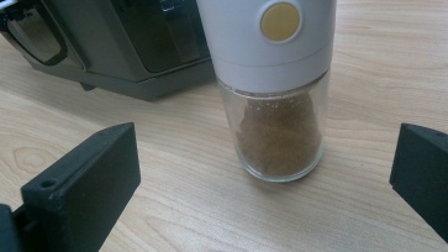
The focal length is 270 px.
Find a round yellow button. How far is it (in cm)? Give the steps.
Location: (282, 17)
Opposite edges: (261, 22), (299, 22)
Span in the image = 299 - 261 = 38 px
True span ≈ 1.4 cm
Depth = focal length × true span / span in the image = 270 × 1.4 / 38 = 9.9 cm
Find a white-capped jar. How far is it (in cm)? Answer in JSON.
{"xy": [267, 4], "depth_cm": 9.0}
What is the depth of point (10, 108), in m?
0.287
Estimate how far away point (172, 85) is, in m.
0.246
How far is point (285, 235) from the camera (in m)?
0.147
